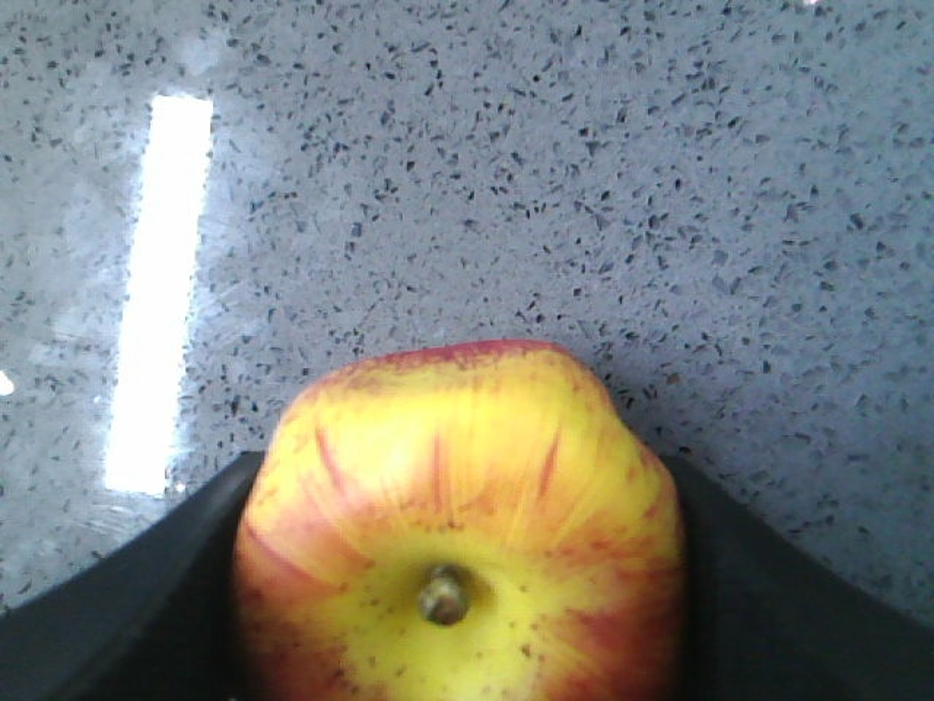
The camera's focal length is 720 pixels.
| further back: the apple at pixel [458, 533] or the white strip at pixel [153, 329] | white strip |
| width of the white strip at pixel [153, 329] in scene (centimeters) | 1.5 |
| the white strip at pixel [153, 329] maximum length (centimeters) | 9.2 |
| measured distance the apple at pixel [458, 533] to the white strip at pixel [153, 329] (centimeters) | 11.1 |
